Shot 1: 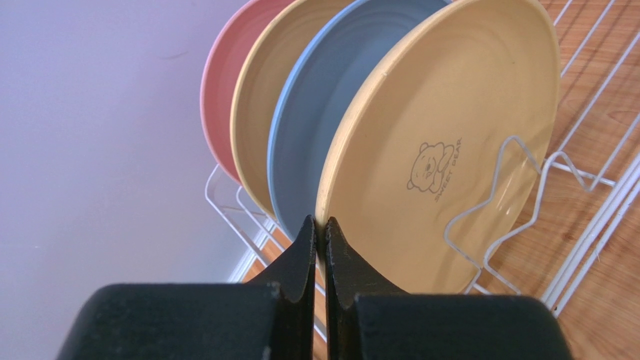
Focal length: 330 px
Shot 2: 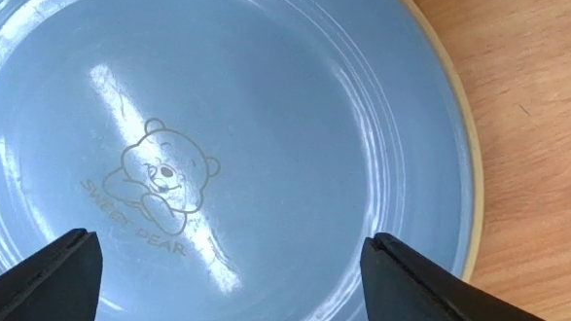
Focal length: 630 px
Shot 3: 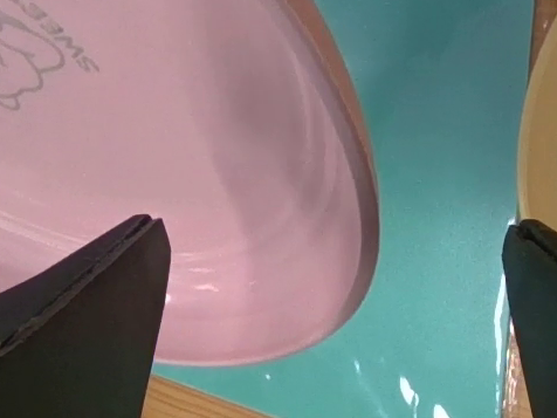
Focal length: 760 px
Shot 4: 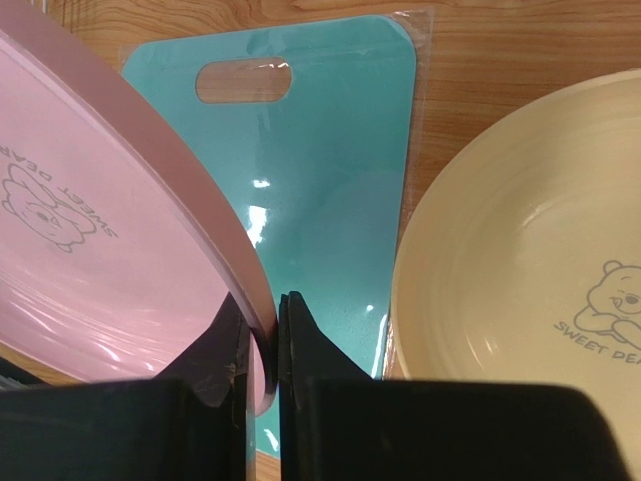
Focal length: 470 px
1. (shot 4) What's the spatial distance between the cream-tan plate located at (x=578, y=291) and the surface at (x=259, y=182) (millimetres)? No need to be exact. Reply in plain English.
My estimate is 203 millimetres.
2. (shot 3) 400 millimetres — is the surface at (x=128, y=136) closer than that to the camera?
Yes
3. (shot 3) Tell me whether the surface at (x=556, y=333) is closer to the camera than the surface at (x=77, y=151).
Yes
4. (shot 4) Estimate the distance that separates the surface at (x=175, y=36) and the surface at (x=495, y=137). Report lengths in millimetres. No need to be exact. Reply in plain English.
Somewhere around 260 millimetres.
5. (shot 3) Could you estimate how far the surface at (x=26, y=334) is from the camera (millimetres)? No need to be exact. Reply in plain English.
I'd say 92 millimetres.
